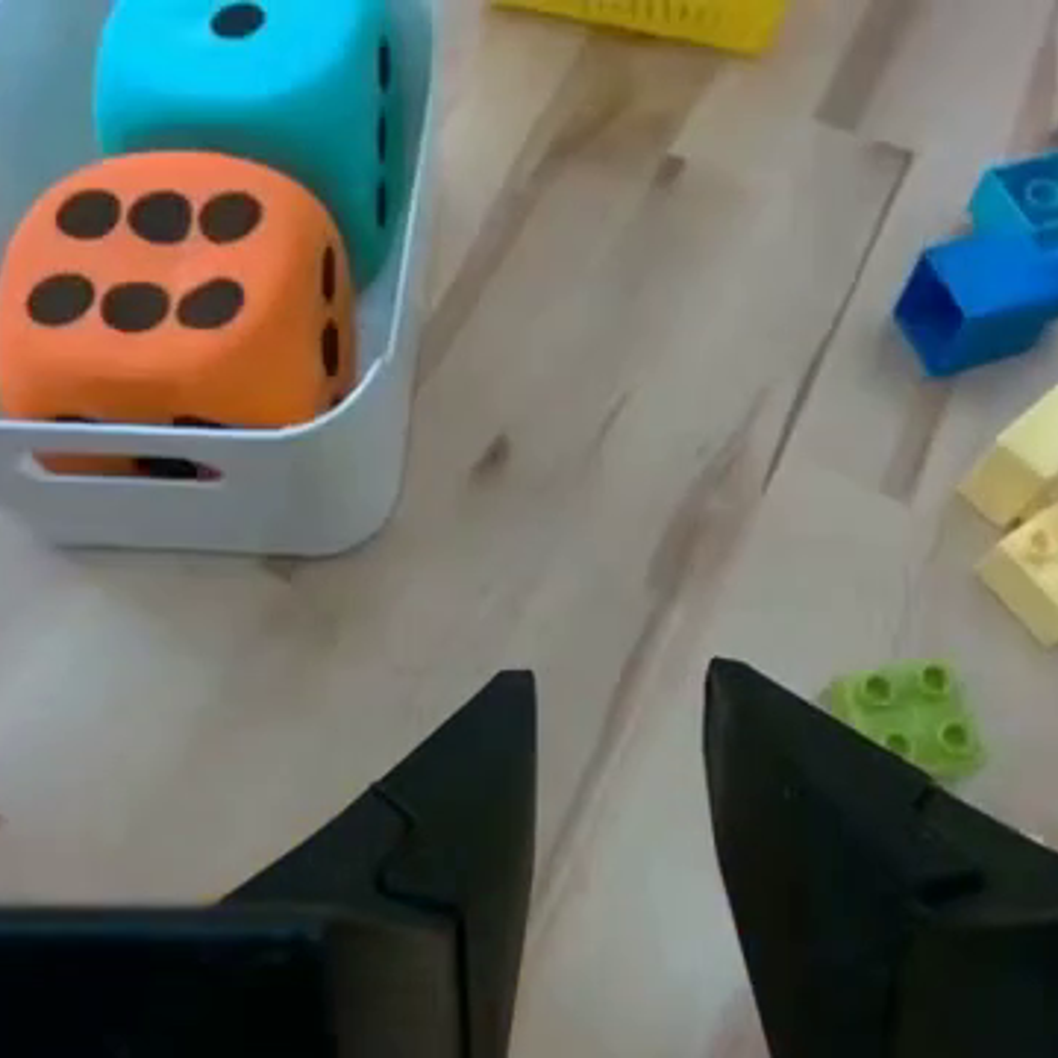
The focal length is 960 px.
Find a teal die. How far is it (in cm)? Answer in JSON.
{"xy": [242, 77], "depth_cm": 27.0}
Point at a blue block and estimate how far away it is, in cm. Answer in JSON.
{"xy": [991, 289], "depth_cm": 30.2}
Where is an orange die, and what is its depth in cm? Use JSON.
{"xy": [177, 295], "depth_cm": 23.8}
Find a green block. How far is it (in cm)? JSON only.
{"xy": [894, 703], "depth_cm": 25.4}
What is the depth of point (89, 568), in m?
0.30
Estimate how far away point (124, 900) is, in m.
0.25
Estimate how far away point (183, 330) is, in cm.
23.3
